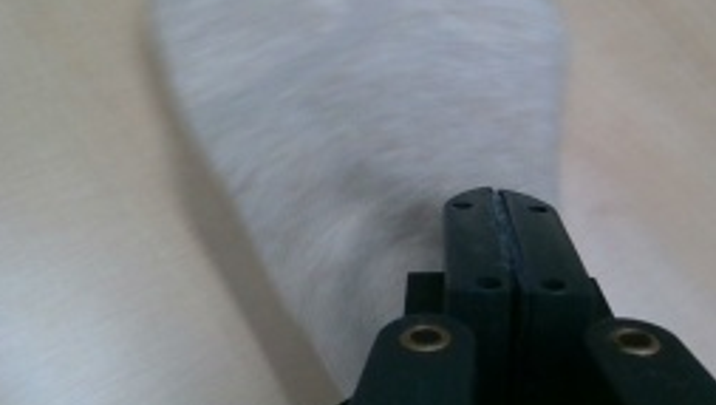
The spot at 609,60 appears at a camera distance of 14.0 centimetres.
From the camera, the spot at 714,43 is more distant than the spot at 400,301 by 4.9 centimetres.
Relative to the camera, the sock @ 355,94 sits at a depth of 11.1 centimetres.
